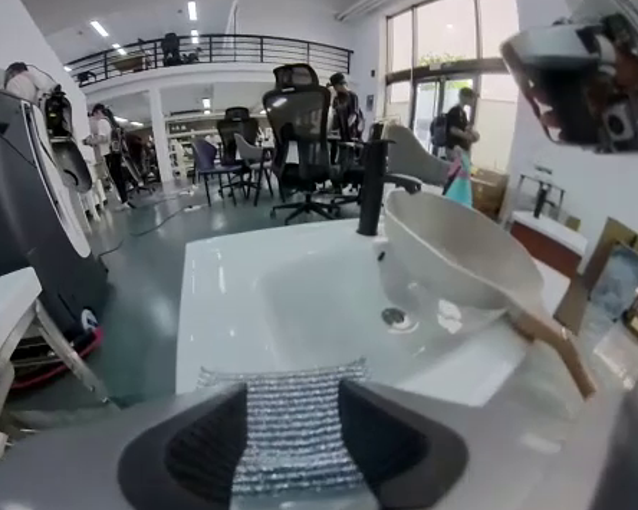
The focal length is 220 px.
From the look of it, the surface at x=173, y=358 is 0.62 m from the camera.
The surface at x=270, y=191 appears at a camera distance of 2.85 m.
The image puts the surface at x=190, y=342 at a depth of 0.20 m.
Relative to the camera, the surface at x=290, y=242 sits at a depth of 0.41 m.
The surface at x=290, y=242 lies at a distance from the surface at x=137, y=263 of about 1.37 m.
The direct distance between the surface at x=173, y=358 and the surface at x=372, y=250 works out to 0.76 m.
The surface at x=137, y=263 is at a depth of 1.15 m.
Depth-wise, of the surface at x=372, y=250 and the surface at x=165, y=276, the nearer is the surface at x=372, y=250.
